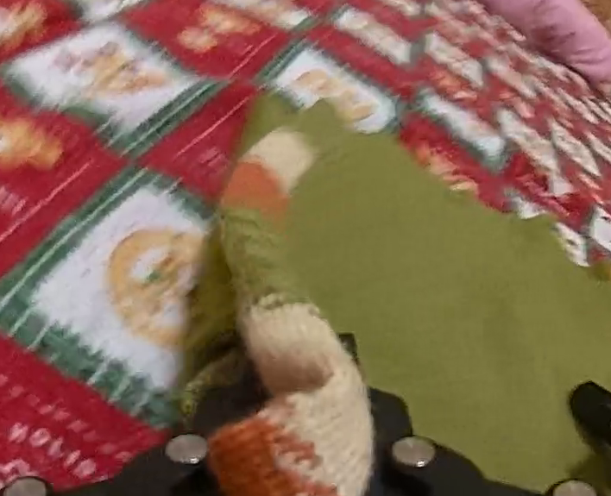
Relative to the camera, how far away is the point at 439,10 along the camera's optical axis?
0.73 metres

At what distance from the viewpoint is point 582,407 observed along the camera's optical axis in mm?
196

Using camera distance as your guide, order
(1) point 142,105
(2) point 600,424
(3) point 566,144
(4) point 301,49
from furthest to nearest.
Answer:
(3) point 566,144 > (4) point 301,49 > (1) point 142,105 > (2) point 600,424

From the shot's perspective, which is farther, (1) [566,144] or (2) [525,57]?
(2) [525,57]

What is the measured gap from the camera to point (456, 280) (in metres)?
0.22

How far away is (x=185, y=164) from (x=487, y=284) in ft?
0.47

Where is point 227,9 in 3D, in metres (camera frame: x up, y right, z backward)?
(0.169, -0.056, -0.348)

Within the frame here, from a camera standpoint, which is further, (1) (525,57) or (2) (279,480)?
(1) (525,57)

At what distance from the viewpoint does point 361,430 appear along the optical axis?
8.3 centimetres

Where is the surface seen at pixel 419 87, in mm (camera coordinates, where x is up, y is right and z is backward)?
(133, 96, -421)

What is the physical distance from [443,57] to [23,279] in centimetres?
51.0

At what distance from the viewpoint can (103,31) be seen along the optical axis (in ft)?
0.83

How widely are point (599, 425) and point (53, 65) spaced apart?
0.28 metres

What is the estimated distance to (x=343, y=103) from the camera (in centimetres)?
31.9

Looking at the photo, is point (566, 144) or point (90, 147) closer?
point (90, 147)

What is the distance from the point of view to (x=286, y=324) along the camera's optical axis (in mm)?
98

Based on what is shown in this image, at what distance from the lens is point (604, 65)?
1.03 m

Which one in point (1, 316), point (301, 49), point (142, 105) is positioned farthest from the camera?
point (301, 49)

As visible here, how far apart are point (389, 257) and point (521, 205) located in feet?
0.64

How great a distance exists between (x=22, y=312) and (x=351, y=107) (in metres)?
0.24

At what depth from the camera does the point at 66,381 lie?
125mm

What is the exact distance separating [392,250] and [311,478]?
149 mm

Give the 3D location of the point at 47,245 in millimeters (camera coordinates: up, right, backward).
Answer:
(0, -80, -151)
